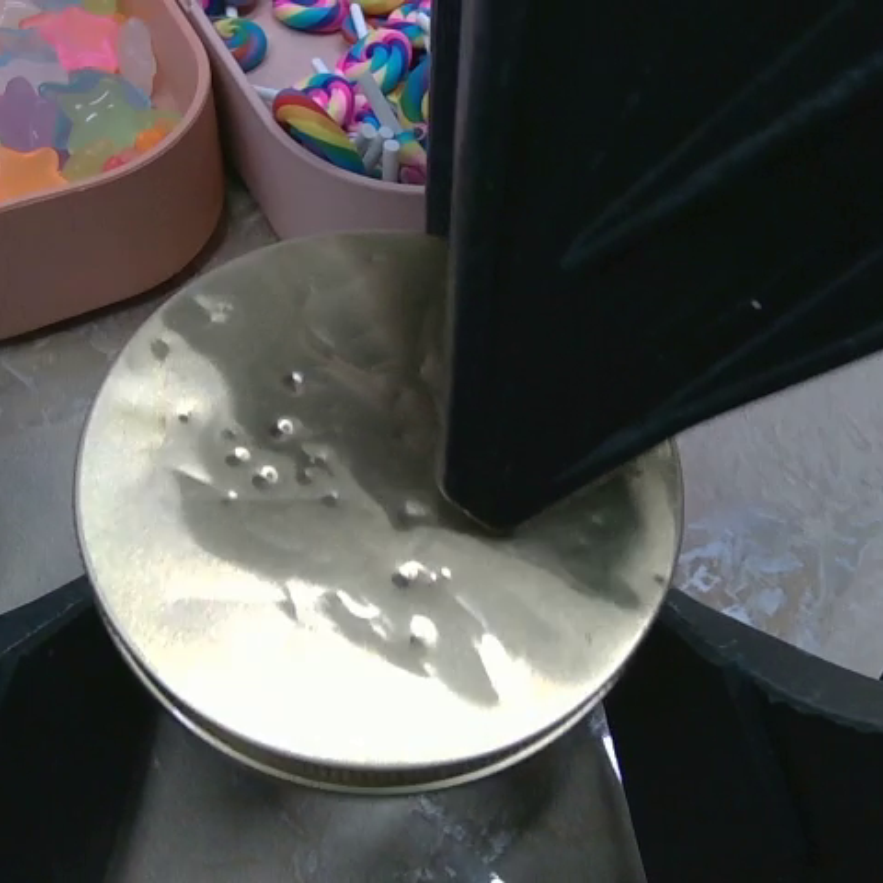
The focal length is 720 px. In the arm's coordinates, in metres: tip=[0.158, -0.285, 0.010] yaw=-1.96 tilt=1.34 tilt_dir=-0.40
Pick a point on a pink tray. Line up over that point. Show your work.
Pink tray: pixel (308, 186)
Where the gripper would land: (380, 565)
Error right in the image ≈ -0.019 m
Error up in the image ≈ 0.078 m
Image right, in the arm's axes = (cos(yaw), sin(yaw)) = (cos(-1.96), sin(-1.96)) = (-0.379, -0.925)
Image up, in the arm's axes = (-sin(yaw), cos(yaw)) = (0.925, -0.379)
Move = error right · image right + error up · image up = -0.019 · (-0.379, -0.925) + 0.078 · (0.925, -0.379) = (0.079, -0.012) m
New position = tip + move = (0.158, -0.285) + (0.079, -0.012) = (0.237, -0.297) m
Distance to move = √(0.079² + (-0.012)²) = 0.080 m
Lined up before the move (within 0.02 m)? 0.080 ≥ 0.02, so no
